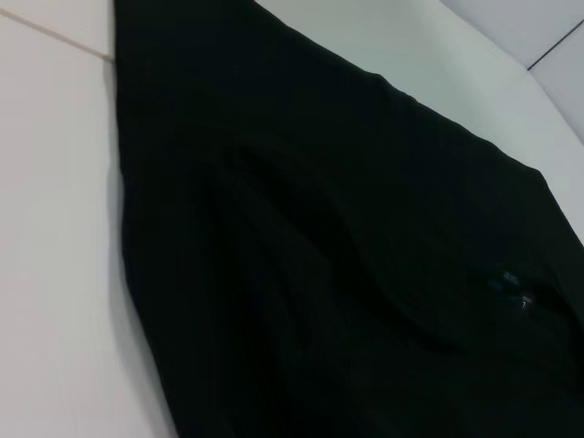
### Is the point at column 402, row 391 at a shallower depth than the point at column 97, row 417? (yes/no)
No.

